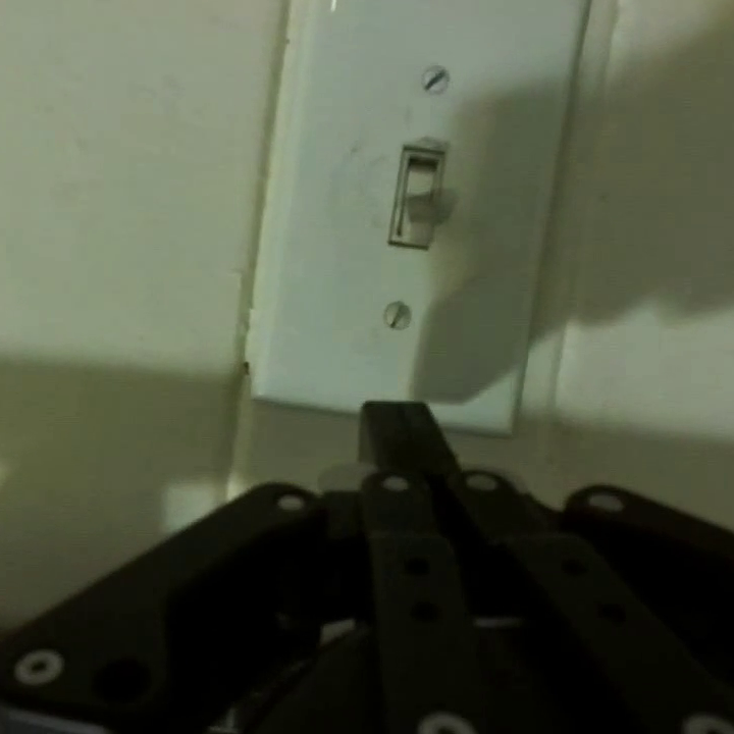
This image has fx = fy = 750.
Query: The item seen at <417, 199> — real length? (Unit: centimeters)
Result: 2.6 cm
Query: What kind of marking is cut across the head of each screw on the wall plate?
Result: Slot
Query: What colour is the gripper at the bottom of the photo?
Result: Black
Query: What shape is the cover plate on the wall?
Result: A tall rectangle
